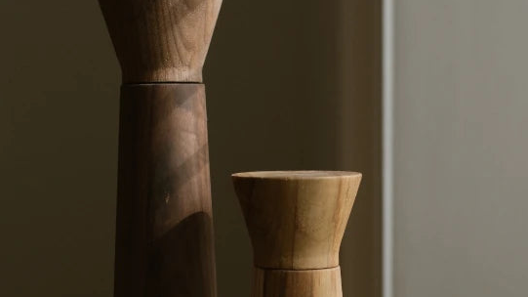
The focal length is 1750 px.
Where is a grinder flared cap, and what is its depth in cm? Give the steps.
Location: (296, 216)
Endpoints: (245, 217), (348, 214)
Size in pixels = √((348 - 245)² + (217 - 214)²) = 103 px
True size ≈ 5.4 cm
Distance = focal length × true size / size in pixels = 1750 × 5.4 / 103 = 91.7 cm
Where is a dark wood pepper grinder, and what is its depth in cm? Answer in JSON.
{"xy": [165, 267], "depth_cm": 97.2}
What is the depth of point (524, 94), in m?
1.246
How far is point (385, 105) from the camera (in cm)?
128.9
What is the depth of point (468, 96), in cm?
125.8
